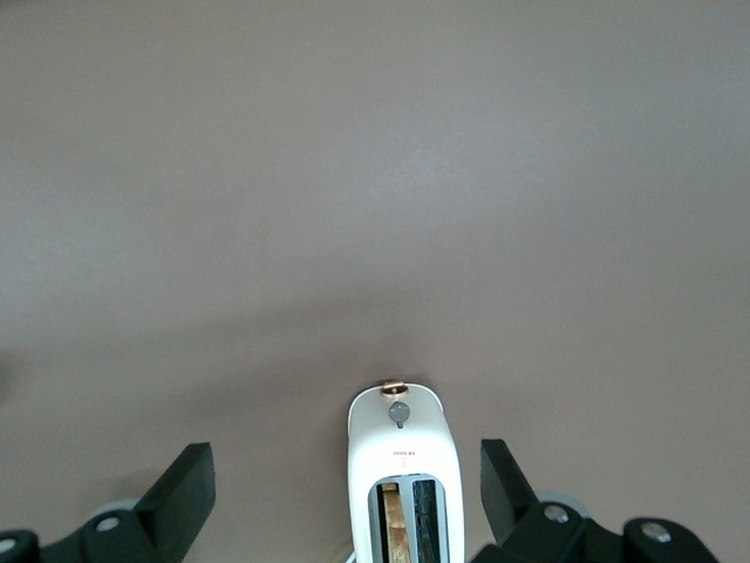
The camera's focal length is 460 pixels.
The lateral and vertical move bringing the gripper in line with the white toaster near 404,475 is 1.8 in to the right and 8.0 in down.
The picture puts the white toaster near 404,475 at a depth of 20.6 in.
